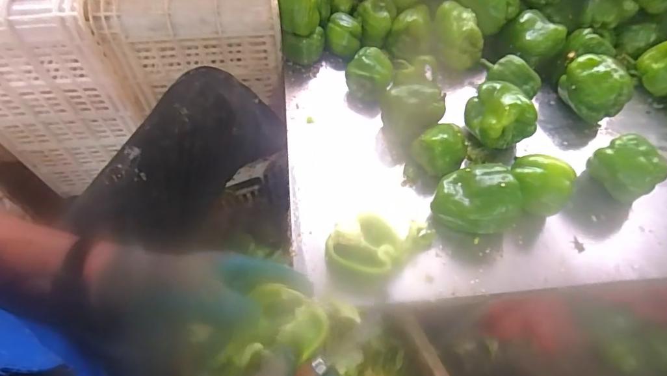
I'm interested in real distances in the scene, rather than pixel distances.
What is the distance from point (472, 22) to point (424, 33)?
0.269 ft

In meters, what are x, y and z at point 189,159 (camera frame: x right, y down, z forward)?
(-0.192, -0.038, 0.531)

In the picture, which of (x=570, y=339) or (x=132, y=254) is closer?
(x=132, y=254)

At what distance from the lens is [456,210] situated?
1.776 ft

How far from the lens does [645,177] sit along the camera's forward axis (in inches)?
22.02

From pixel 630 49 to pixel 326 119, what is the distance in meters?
0.584

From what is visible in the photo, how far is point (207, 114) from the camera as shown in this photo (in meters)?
0.547

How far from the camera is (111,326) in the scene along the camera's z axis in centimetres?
40.2

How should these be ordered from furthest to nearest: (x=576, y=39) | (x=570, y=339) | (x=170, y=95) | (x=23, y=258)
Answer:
(x=570, y=339) > (x=576, y=39) > (x=170, y=95) > (x=23, y=258)

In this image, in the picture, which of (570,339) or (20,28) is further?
(570,339)

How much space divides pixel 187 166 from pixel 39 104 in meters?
0.433

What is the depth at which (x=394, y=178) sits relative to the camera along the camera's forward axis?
0.615 meters

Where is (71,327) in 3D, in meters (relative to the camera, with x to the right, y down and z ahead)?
(-0.255, 0.136, 0.387)

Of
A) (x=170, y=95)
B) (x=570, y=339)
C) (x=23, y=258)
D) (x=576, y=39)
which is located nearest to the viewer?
(x=23, y=258)

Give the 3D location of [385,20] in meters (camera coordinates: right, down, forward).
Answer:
(0.093, -0.298, 0.710)

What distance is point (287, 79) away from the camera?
71.1 cm

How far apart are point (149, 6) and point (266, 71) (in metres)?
0.214

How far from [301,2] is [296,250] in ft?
1.314

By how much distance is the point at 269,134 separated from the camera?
71.2 cm

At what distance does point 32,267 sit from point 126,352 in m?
0.121

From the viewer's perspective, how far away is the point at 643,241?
1.858 feet

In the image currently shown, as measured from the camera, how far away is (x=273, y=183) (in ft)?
2.611
